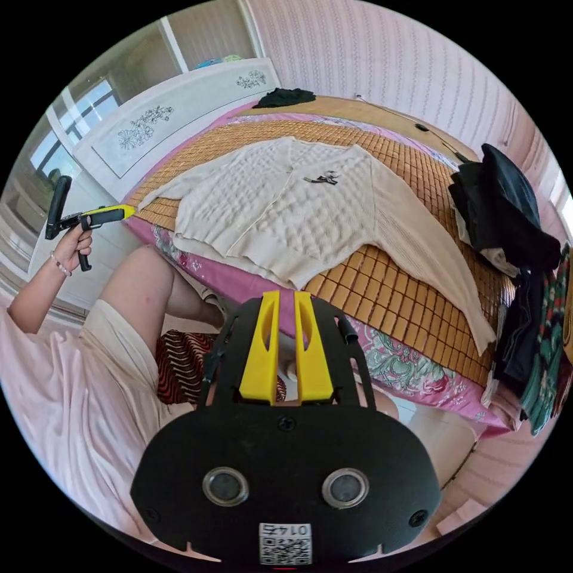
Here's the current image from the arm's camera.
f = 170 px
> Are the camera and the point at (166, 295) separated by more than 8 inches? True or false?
true
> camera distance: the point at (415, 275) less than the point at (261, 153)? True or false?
true
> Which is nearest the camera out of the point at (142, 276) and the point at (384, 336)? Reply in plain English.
The point at (384, 336).
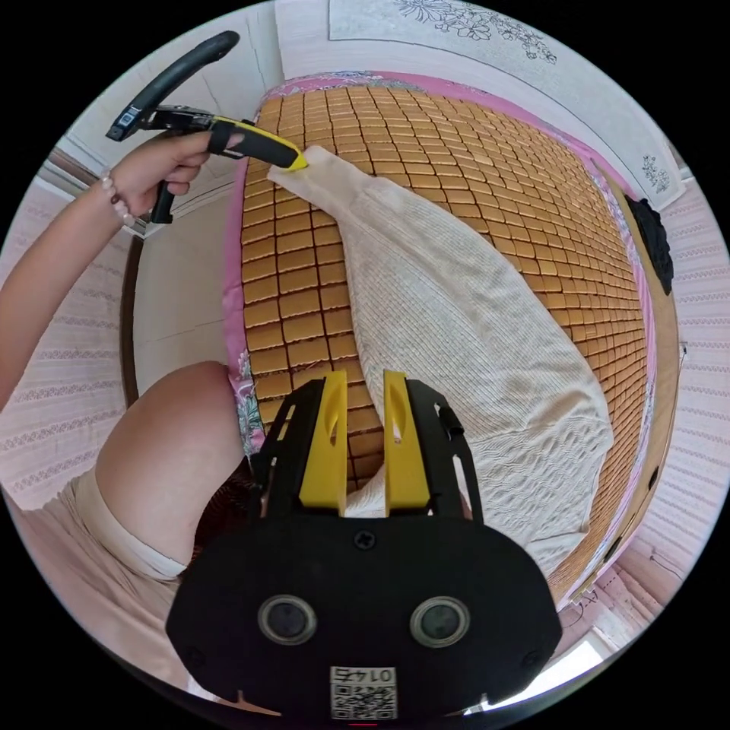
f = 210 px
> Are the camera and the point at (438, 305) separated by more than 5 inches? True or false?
true
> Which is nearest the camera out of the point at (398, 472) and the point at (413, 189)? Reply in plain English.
The point at (398, 472).
